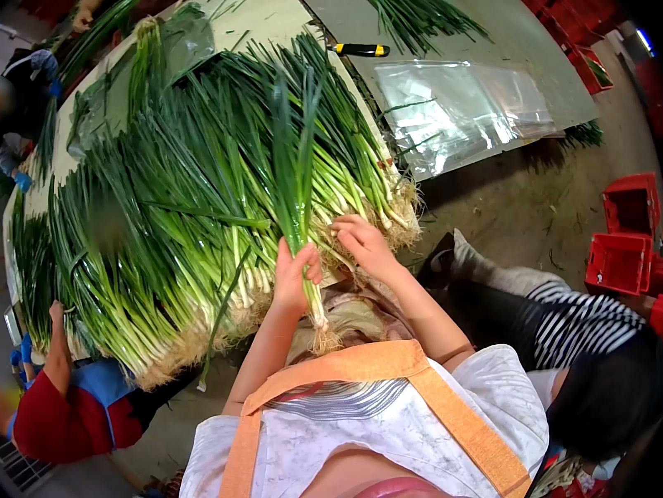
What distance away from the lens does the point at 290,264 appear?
0.378 metres

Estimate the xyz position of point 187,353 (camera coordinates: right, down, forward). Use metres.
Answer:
(-0.374, 0.279, 0.557)

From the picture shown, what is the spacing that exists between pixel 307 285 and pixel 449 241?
114.2cm

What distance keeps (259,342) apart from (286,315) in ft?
0.216

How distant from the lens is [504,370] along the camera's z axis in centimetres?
23.6

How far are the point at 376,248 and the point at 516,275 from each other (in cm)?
45.3

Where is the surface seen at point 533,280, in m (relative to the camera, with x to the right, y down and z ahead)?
(0.497, 0.076, 0.477)

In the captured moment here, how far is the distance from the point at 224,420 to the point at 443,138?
0.719 m

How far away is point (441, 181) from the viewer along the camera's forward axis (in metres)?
1.602

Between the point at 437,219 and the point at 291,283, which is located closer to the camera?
the point at 291,283

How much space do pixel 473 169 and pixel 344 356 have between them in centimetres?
137.9

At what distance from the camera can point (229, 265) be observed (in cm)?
49.2

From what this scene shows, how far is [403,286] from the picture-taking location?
15.88 inches

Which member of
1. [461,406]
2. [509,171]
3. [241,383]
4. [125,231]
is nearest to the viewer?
[461,406]

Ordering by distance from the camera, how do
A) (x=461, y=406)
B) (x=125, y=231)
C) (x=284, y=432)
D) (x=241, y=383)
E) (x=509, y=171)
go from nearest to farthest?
1. (x=461, y=406)
2. (x=284, y=432)
3. (x=241, y=383)
4. (x=125, y=231)
5. (x=509, y=171)

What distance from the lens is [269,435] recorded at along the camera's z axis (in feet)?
0.695

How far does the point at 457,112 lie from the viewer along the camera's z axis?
53.9cm

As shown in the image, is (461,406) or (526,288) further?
(526,288)

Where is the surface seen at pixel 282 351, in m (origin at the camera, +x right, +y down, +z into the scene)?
(-0.077, 0.166, 0.386)

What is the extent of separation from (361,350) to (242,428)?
18.5 cm

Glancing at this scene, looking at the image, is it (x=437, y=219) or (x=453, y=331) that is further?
(x=437, y=219)

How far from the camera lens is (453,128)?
546 millimetres

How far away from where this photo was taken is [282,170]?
401 mm
